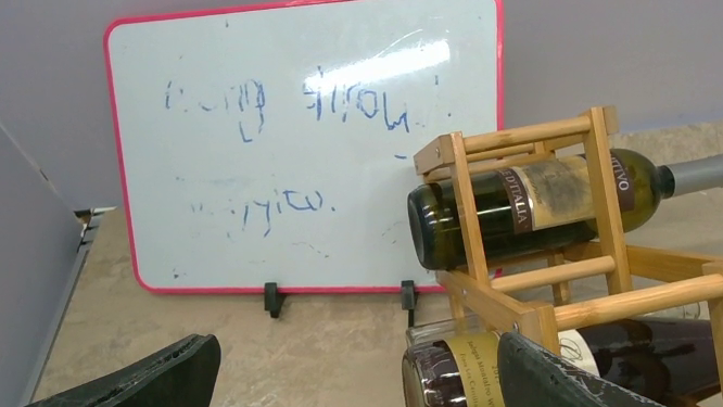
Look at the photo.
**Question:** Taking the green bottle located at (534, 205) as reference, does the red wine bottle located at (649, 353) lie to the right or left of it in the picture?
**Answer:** Right.

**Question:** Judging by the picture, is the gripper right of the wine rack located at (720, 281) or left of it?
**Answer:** Left.

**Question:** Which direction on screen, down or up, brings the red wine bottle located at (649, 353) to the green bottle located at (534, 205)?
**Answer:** Up.

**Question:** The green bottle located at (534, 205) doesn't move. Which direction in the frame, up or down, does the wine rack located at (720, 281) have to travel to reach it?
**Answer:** Up.

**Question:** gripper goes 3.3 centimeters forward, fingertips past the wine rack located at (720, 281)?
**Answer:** No.

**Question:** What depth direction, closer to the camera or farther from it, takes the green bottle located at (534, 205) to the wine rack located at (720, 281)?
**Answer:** Closer.

